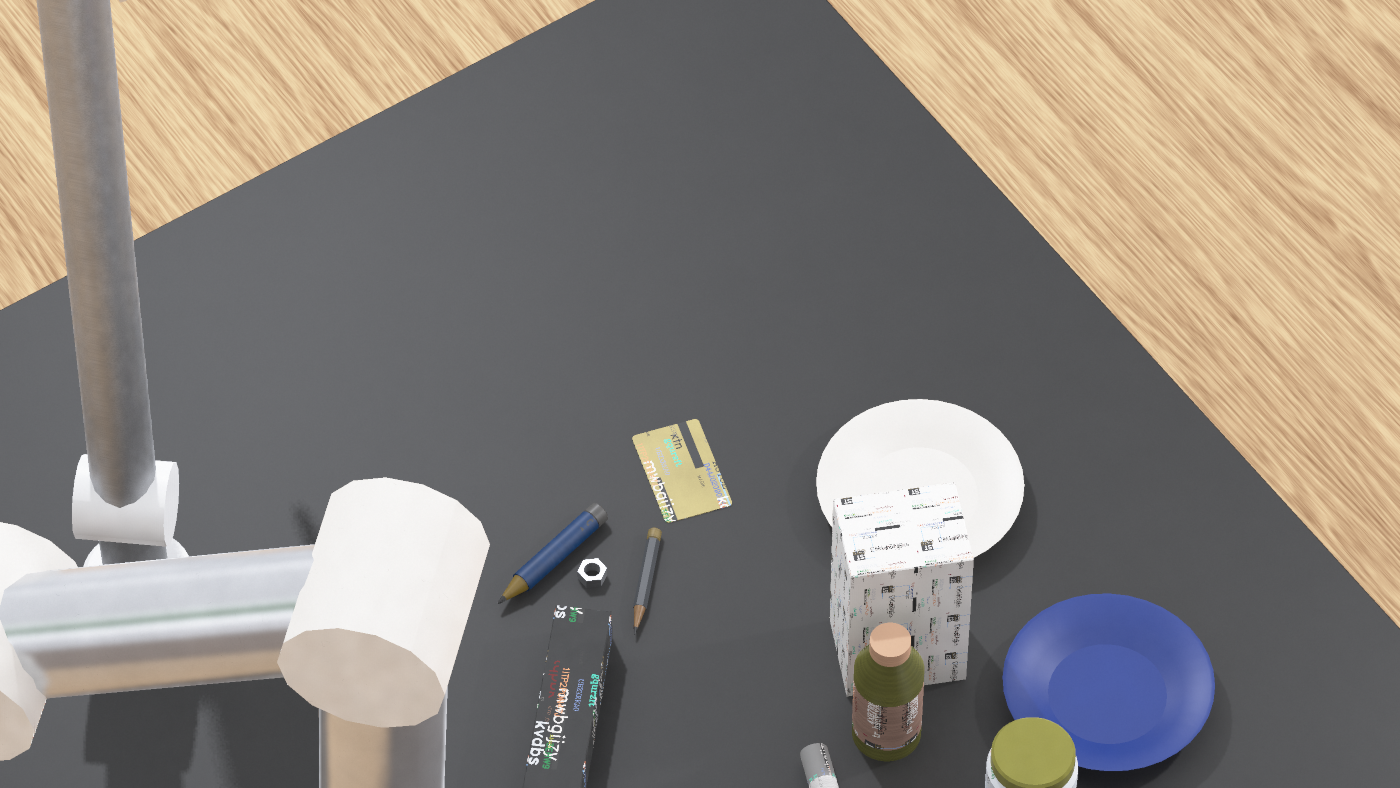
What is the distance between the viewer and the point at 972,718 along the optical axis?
413.2cm

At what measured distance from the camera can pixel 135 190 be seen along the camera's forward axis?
5.518 meters

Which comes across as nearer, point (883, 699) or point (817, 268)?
point (883, 699)

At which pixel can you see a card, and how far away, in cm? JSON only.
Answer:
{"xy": [682, 470], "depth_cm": 426.5}

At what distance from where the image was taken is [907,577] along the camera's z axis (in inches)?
158.61

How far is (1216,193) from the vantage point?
18.081 ft

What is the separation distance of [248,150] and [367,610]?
7.212 feet

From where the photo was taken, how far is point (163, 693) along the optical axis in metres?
4.147

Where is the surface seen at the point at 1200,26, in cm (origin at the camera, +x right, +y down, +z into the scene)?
(50.7, -37.2, 563.8)

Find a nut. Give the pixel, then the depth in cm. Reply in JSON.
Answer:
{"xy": [589, 567], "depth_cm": 420.8}

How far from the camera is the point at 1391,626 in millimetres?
4179

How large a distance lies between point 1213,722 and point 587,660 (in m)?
0.466

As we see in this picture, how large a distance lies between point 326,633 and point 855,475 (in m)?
0.929

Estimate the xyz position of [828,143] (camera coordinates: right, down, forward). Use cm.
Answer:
(10.3, -20.0, 445.5)

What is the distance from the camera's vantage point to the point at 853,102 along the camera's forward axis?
4.480 metres

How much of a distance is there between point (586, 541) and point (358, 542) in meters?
0.810

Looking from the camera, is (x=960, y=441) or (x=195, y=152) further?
(x=195, y=152)

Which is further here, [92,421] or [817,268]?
[817,268]

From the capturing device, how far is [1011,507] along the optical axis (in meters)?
4.223
